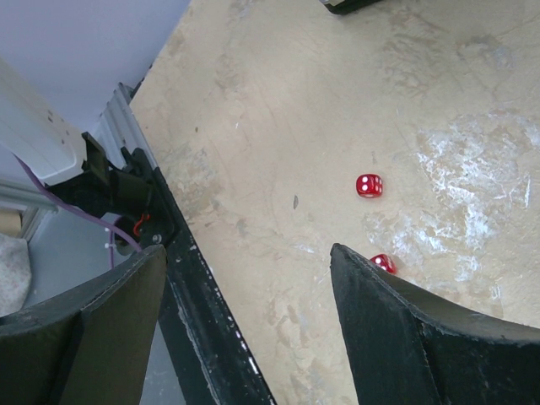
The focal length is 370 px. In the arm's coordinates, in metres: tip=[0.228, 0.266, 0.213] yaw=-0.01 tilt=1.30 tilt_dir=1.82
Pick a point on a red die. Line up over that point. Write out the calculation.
Red die: pixel (369, 186)
Where the gripper would land: (415, 312)
Error right in the picture ≈ -0.013 m
Error up in the picture ≈ 0.104 m
Picture right, in the arm's axes = (cos(yaw), sin(yaw)) = (cos(-0.01), sin(-0.01)) = (1.000, -0.010)
Picture up, in the arm's axes = (-sin(yaw), cos(yaw)) = (0.010, 1.000)
Move = error right · picture right + error up · picture up = -0.013 · (1.000, -0.010) + 0.104 · (0.010, 1.000) = (-0.012, 0.104) m
Target = tip + move = (0.228, 0.266) + (-0.012, 0.104) = (0.216, 0.370) m
Distance to move = √((-0.012)² + 0.104²) = 0.105 m
Lined up already (within 0.02 m)? 0.105 ≥ 0.02, so no
